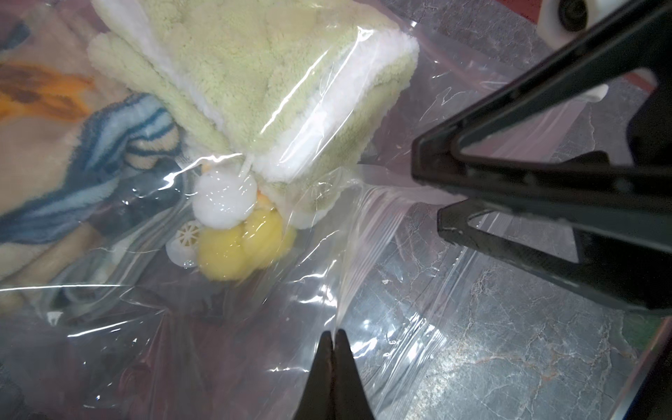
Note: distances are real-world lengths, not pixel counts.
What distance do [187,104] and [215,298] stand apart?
16.0cm

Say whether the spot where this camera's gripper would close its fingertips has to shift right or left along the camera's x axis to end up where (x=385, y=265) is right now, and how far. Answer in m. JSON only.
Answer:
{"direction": "right", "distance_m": 0.050}

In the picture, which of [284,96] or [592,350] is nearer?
[284,96]

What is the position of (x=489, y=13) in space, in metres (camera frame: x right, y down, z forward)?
(0.220, -0.258, 0.331)

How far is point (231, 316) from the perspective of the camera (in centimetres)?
21.5

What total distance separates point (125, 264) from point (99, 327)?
0.053 m

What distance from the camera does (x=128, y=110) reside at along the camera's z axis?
0.168 m

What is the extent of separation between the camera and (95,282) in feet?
0.722

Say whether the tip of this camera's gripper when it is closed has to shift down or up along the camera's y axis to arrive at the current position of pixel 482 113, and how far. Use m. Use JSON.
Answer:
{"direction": "up", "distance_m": 0.079}

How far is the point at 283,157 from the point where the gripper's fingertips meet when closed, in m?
0.117

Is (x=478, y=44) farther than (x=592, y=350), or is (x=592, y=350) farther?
(x=478, y=44)

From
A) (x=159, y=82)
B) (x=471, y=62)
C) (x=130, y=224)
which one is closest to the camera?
(x=159, y=82)

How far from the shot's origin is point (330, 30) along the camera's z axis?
0.174 m

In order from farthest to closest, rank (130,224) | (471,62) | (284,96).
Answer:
1. (471,62)
2. (130,224)
3. (284,96)

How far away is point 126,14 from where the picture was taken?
16.2 cm

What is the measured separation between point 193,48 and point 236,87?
3.9cm

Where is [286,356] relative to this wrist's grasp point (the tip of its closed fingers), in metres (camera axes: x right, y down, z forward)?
(-0.041, 0.071, 0.110)

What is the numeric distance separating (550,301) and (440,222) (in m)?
0.172

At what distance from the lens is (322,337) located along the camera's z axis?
9.0 centimetres

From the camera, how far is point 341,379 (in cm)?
6.9

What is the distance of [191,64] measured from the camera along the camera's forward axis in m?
0.157

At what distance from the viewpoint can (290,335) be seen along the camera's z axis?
0.690 ft

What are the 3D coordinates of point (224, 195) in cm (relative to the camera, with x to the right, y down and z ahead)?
(-7.9, -0.8, 17.2)

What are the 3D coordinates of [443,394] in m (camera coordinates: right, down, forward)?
(0.091, 0.145, 0.194)

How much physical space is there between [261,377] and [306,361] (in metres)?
0.039

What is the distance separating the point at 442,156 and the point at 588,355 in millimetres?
256

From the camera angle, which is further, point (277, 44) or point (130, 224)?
point (130, 224)
